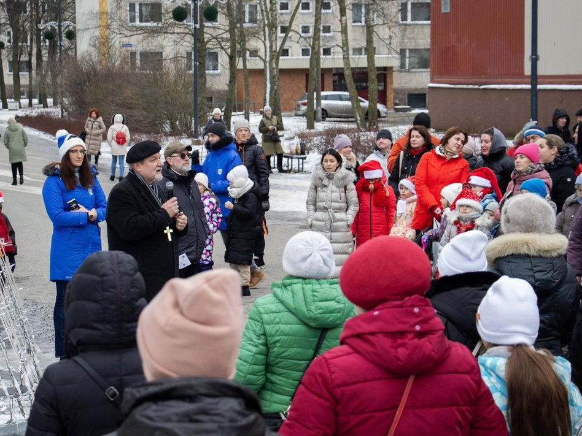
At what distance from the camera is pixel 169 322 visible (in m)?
1.96

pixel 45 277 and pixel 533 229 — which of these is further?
pixel 45 277

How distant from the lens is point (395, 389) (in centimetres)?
277

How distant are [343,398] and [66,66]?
3416 cm

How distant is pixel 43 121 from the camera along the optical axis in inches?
1428

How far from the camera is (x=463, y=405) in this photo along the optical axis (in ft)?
9.39

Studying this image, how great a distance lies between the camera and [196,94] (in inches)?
922

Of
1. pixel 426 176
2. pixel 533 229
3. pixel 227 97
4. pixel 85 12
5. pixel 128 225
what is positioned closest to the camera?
pixel 533 229

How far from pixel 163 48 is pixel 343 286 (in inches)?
1683

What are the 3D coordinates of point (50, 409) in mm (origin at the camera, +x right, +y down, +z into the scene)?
(-802, 640, 2909)

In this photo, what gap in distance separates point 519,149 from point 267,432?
6781 mm

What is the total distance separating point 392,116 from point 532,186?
41.8 meters

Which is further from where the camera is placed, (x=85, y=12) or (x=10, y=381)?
(x=85, y=12)

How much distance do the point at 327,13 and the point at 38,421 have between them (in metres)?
55.5

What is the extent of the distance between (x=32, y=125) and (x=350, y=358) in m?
36.4

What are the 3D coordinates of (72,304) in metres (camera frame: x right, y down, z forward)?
(-0.74, 0.29, 2.96)

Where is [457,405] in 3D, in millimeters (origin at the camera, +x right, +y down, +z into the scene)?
(533, 604, 2849)

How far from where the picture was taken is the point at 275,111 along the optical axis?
34.7 metres

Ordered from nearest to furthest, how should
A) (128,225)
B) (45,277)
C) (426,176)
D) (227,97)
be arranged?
1. (128,225)
2. (426,176)
3. (45,277)
4. (227,97)

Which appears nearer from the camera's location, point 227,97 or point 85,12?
point 227,97

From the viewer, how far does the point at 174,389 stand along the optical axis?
1.88 meters

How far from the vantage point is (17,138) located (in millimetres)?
19037

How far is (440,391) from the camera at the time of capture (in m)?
2.82
